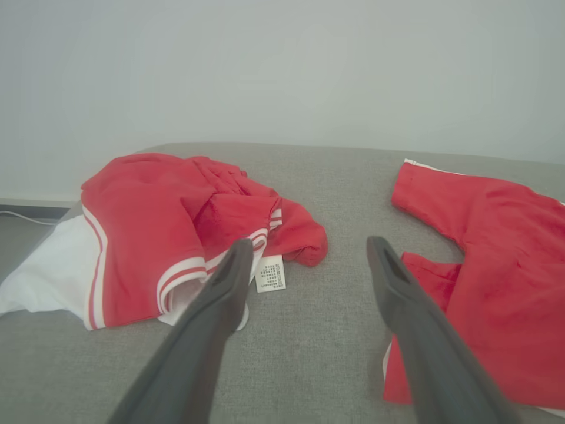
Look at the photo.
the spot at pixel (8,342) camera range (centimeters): 24
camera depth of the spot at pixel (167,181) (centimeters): 27
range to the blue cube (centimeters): Blue cube not found
